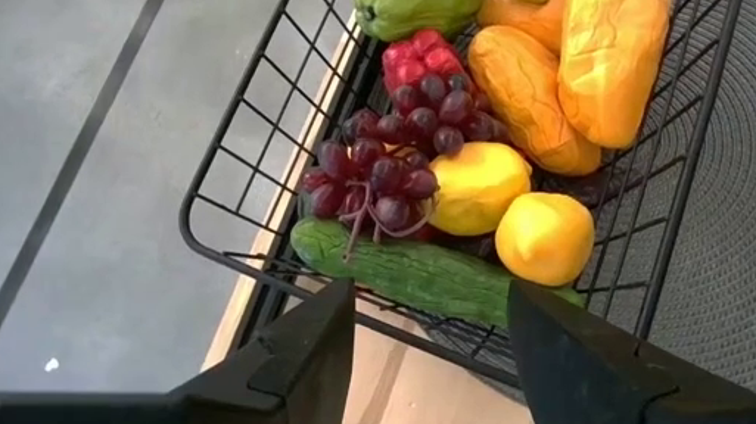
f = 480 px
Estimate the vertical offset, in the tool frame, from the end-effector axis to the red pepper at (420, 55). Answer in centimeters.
Shift 5.0 centimeters up.
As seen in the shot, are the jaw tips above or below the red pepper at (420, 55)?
In the shot, the jaw tips are below the red pepper at (420, 55).
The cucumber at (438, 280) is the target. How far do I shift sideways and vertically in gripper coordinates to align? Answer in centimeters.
Move the gripper 1.3 centimeters right and 6.8 centimeters down.
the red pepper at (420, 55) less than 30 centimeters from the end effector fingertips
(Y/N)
Y
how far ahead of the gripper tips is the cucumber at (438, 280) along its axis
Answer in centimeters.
14.3 centimeters in the pointing direction.
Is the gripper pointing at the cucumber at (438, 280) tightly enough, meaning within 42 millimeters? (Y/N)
N
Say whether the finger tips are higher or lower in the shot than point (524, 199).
The finger tips are lower in the shot.
